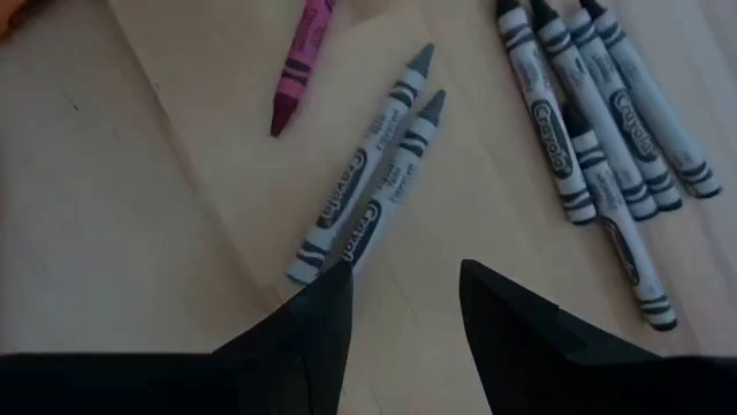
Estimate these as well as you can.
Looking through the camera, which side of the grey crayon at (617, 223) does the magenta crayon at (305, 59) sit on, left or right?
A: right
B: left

B

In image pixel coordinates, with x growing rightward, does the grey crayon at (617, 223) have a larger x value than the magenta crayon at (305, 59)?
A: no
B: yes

B

